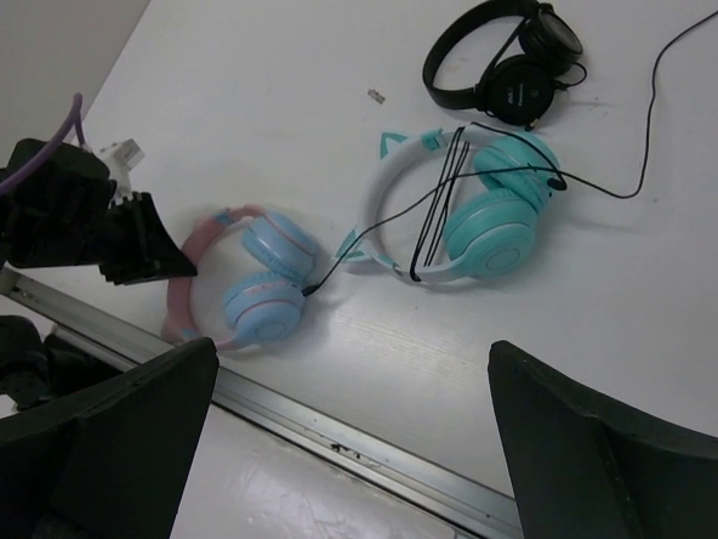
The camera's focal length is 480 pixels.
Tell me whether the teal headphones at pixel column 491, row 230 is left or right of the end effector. right
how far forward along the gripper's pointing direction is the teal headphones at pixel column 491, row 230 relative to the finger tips around 227 millimeters
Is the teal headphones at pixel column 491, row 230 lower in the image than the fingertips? no
